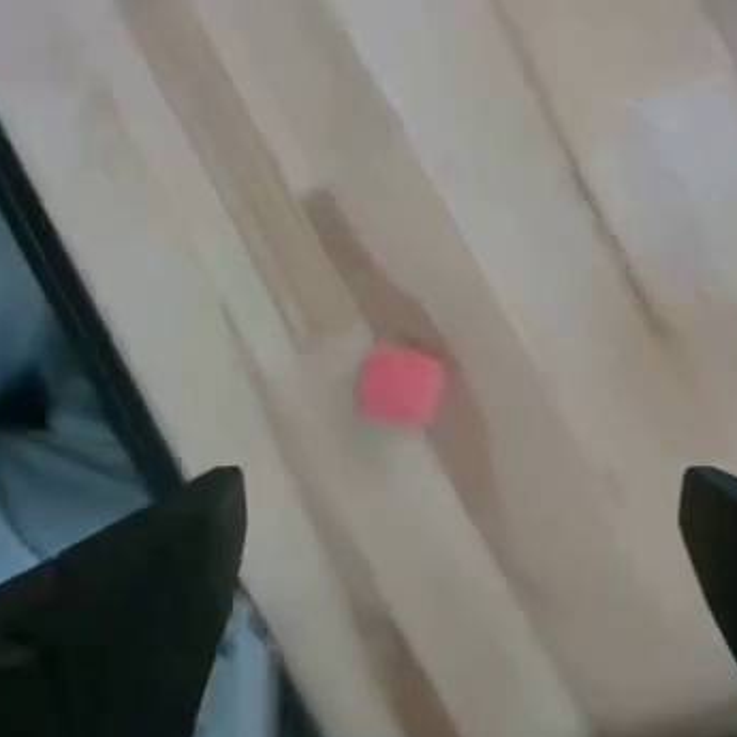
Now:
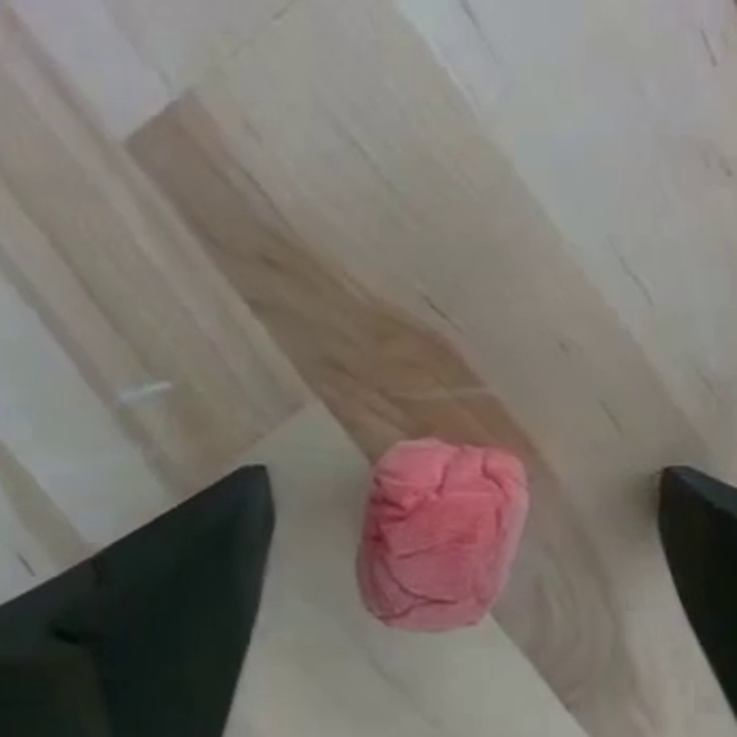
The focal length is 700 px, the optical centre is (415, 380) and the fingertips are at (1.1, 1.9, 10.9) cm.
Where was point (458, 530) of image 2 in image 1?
[409, 388]
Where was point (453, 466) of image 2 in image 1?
[406, 355]
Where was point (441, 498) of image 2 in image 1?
[404, 374]
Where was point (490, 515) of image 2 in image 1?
[423, 384]
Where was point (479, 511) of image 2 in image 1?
[419, 382]
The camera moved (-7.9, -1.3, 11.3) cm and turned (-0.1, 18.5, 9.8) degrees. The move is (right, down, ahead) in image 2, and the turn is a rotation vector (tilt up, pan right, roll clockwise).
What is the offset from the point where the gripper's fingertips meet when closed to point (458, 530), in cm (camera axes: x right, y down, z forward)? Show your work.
Same point in image 1: (409, 388)
Lens distortion: small
Without the rotation = (409, 388) rotated by (0.1, -18.5, -9.8) degrees = (177, 408)
Parallax in x = 177 - 458 = -281 px
Pixels from centre = 177 - 415 = -238 px
Depth = (focal length · move right - pixels from centre · move ahead) / parallax = (700 · (-7.9) - (-238) · 11.3) / (-281) = (-5530 - (-2689.4)) / (-281) = -2840.6 / (-281) = 10.1 cm
Right of the camera = (x - centre x) · depth / focal length = (458 - 415) · 10.1 / 700 = 0.6 cm
Down from the camera = (y - centre y) · depth / focal length = (530 - 380) · 10.1 / 700 = 2.2 cm
From the fingertips = (right, down, depth) - fingertips = (0.6, 2.2, 10.1) - (1.1, 1.9, 10.9) = (-0.5, 0.3, -0.8) cm
Is that point where the fingertips would close? yes
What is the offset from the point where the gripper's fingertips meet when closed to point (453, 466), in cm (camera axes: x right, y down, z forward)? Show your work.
Same point in image 1: (406, 355)
Lens distortion: small
Without the rotation = (406, 355) rotated by (0.1, -18.5, -9.8) degrees = (167, 374)
Parallax in x = 167 - 453 = -286 px
Pixels from centre = 167 - 415 = -248 px
Depth = (focal length · move right - pixels from centre · move ahead) / parallax = (700 · (-7.9) - (-248) · 11.3) / (-286) = (-5530 - (-2802.4)) / (-286) = -2727.6 / (-286) = 9.5 cm
Right of the camera = (x - centre x) · depth / focal length = (453 - 415) · 9.5 / 700 = 0.5 cm
Down from the camera = (y - centre y) · depth / focal length = (466 - 380) · 9.5 / 700 = 1.2 cm
From the fingertips = (right, down, depth) - fingertips = (0.5, 1.2, 9.5) - (1.1, 1.9, 10.9) = (-0.6, -0.7, -1.4) cm
Is that point where the fingertips would close? maybe
